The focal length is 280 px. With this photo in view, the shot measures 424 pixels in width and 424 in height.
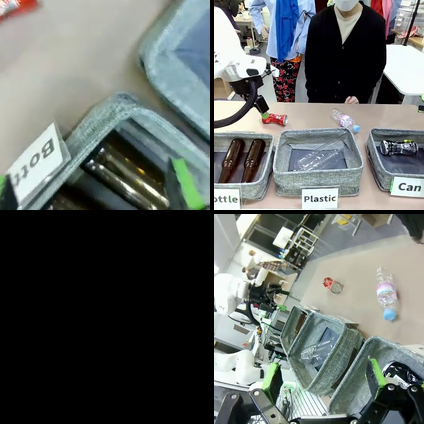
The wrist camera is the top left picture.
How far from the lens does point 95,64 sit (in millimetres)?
312

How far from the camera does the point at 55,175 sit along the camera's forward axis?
0.833 ft

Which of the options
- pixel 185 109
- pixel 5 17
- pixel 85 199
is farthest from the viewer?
pixel 85 199

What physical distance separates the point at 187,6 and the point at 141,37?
88mm

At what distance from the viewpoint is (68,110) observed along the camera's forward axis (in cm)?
31.9

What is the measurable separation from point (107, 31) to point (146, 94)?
0.09 m

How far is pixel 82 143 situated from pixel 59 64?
9.9 centimetres

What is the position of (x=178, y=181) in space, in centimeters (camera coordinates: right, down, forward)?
(3.7, 3.8, 13.4)

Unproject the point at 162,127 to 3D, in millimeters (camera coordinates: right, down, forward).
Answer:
(53, 21, 254)

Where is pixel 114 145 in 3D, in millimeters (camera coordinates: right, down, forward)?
(10, 41, 280)

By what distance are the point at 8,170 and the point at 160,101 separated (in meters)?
0.20

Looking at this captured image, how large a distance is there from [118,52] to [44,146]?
0.13m

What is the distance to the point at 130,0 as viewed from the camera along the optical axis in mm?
302

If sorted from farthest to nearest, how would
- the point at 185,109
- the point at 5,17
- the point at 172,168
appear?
the point at 5,17 → the point at 185,109 → the point at 172,168

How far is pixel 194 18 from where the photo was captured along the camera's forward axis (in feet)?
0.99

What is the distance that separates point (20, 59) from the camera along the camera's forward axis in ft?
1.00

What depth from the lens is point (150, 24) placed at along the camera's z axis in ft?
1.01

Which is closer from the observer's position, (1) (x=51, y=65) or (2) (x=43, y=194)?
(2) (x=43, y=194)

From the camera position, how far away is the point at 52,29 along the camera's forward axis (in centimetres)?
30.1

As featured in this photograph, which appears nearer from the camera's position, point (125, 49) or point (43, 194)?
point (43, 194)

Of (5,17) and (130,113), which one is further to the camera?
(5,17)

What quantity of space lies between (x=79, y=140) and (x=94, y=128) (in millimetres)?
20

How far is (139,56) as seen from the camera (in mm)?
313
